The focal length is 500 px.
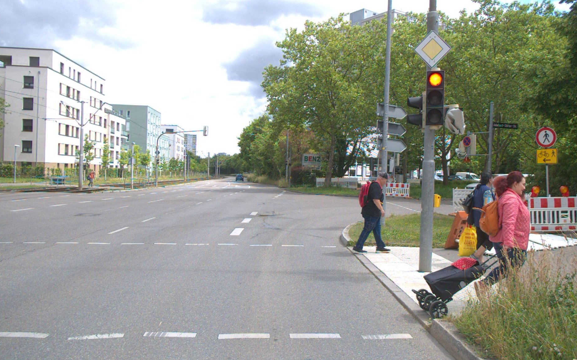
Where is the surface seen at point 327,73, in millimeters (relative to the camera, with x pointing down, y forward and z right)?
(-8593, 42049, 3332)

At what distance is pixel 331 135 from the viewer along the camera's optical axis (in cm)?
4673

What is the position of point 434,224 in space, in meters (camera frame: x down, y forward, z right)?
(1.27, 14.71, 4.31)

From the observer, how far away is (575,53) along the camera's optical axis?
16.1 meters

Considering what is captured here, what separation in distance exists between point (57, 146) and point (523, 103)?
232 ft

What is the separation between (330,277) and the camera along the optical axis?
768 cm

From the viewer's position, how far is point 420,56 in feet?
25.4

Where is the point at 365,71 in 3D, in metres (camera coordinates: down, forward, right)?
(-8.86, 42.54, 6.61)

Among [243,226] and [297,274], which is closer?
[297,274]

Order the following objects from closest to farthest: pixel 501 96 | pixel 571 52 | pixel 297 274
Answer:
pixel 297 274, pixel 571 52, pixel 501 96

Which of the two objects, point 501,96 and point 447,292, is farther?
point 501,96

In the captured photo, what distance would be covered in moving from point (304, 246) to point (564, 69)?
10.7 m

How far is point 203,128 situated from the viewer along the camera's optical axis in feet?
174

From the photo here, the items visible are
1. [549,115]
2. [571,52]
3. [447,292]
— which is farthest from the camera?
[549,115]

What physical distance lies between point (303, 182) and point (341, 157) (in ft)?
16.0

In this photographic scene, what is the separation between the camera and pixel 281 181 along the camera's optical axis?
62.7 m

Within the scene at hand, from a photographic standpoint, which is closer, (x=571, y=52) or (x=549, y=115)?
(x=571, y=52)

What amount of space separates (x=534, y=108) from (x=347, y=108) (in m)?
23.1

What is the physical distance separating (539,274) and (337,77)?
120 feet

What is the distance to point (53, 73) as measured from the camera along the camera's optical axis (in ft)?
235

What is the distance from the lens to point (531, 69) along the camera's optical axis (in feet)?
61.8

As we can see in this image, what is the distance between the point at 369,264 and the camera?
863 cm

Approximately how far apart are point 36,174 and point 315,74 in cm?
4275
